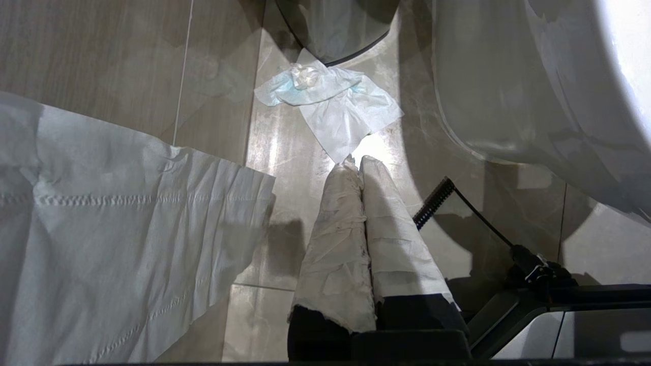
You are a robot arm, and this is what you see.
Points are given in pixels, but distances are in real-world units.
**Question:** The spot at pixel [612, 172] from the spot at pixel [217, 234], distance?
**Answer:** 29.4 centimetres

**Question:** Report the depth value at the spot at pixel [49, 243].
**Answer:** 8.7 centimetres

**Question:** Camera-wise, the spot at pixel [217, 234] or the spot at pixel [132, 31], which is closer?
**Answer:** the spot at pixel [217, 234]

**Question:** What's the z-distance of the spot at pixel [612, 172] from the camera?
**Answer:** 24.8 centimetres

**Question:** How far from the spot at pixel [132, 31] is the spot at pixel [493, 218]?
**Answer:** 62.2 centimetres

**Question:** Out of the spot at pixel [244, 180] and the spot at pixel [493, 218], which is closer in?
**Answer:** the spot at pixel [244, 180]

